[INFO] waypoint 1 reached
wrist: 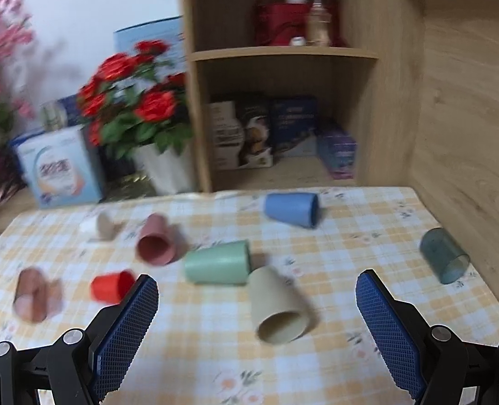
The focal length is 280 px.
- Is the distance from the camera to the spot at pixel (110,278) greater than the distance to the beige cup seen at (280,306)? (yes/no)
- yes
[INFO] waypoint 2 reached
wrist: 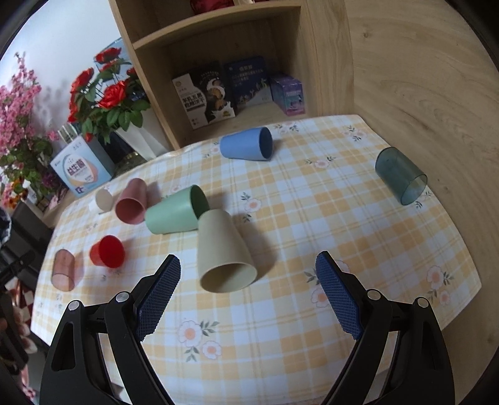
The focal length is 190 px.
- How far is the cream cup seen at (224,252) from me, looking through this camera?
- 21.2 cm
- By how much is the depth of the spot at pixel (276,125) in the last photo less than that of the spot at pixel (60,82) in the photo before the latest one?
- 34.1 cm
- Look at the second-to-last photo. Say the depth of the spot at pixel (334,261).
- 48.9 cm
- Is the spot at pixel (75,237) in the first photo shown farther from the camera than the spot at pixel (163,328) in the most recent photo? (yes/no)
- yes
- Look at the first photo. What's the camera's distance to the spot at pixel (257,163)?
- 88.7 cm
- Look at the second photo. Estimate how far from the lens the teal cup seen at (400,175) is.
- 23.7 cm
